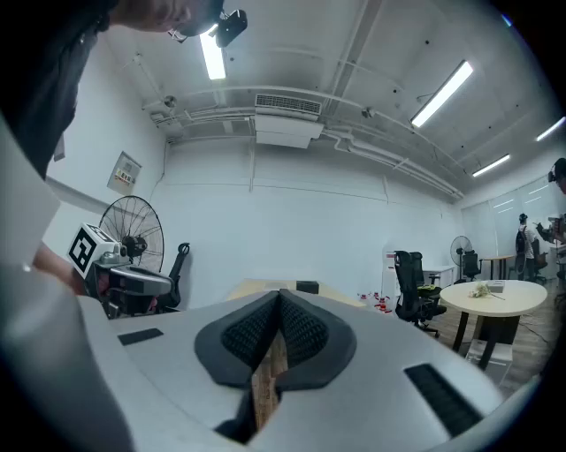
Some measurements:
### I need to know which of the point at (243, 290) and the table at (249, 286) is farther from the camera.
the table at (249, 286)

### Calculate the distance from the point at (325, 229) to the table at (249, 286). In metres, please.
1.30m

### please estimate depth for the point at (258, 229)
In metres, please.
1.86m

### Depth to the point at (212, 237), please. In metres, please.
1.78m

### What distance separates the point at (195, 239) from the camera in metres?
1.75m

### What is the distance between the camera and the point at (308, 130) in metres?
1.66m

